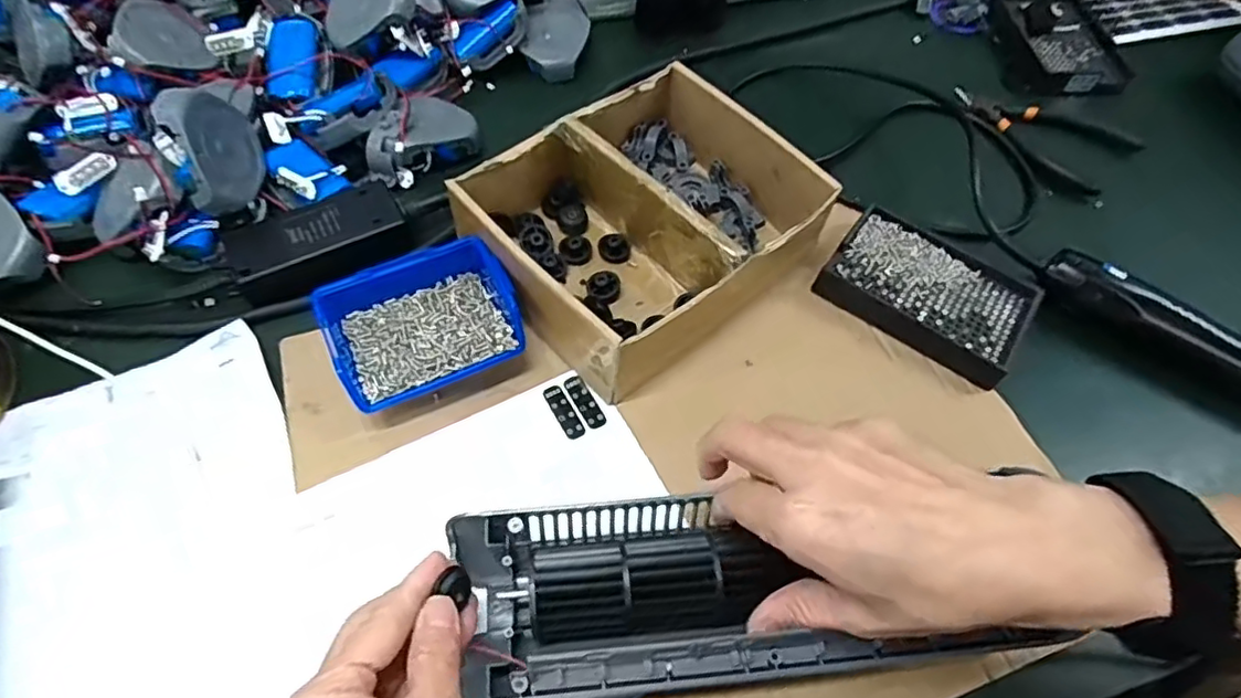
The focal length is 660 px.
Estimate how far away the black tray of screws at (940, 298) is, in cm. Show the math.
Endpoints: (836, 250), (1018, 343)
Real size: about 14.4 cm
Size in pixels = sqrt((1018 - 836)^2 + (343 - 250)^2) = 204 px
Distance = focal length * real size / size in pixels = 660 * 14.4 / 204 = 46.6 cm
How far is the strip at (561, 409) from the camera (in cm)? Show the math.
Endpoints: (550, 386), (578, 438)
Real size: about 3.6 cm
Size in pixels = sqrt((578 - 550)^2 + (438 - 386)^2) = 59 px
Distance = focal length * real size / size in pixels = 660 * 3.6 / 59 = 40.3 cm
